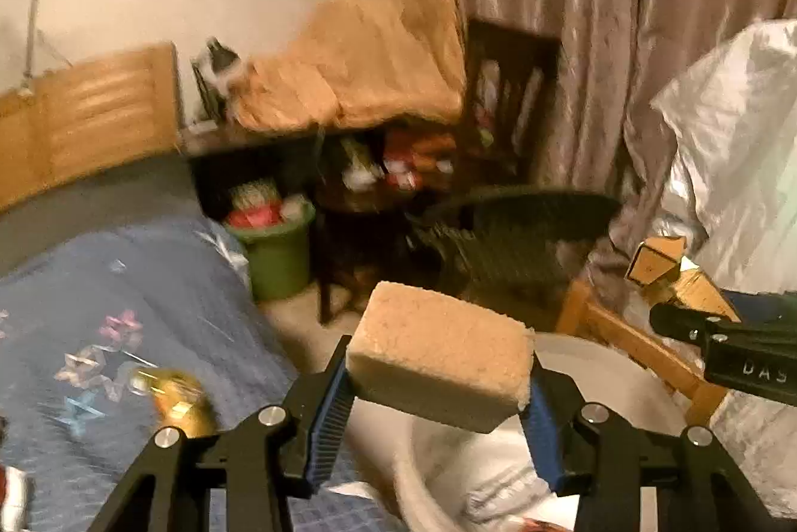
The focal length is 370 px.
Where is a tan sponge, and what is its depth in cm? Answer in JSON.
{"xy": [441, 360], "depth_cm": 9.6}
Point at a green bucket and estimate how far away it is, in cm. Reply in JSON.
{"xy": [278, 258], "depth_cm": 115.5}
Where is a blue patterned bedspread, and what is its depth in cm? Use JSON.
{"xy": [149, 291], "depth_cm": 41.8}
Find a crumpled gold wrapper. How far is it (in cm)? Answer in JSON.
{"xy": [182, 400], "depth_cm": 23.1}
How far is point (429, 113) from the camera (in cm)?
117.1
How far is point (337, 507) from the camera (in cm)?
21.1
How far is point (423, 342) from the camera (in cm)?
9.9
